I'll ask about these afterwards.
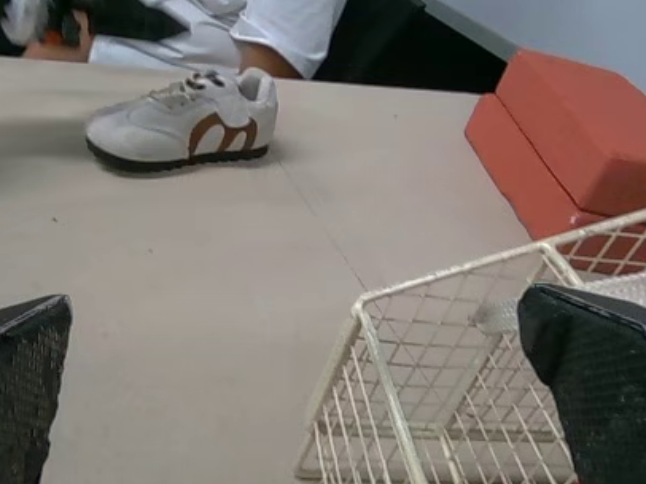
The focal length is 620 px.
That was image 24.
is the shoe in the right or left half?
left

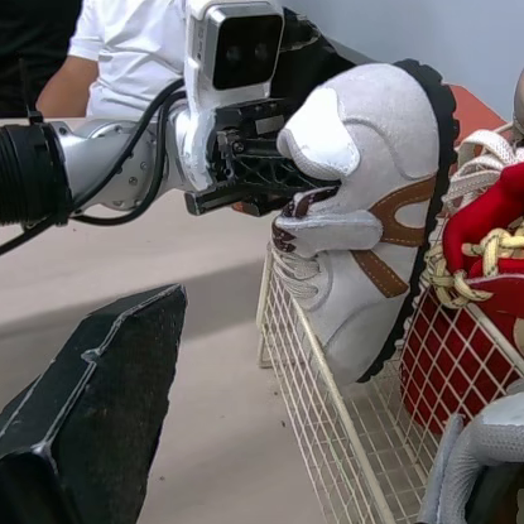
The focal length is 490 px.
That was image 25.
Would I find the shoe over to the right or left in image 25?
right

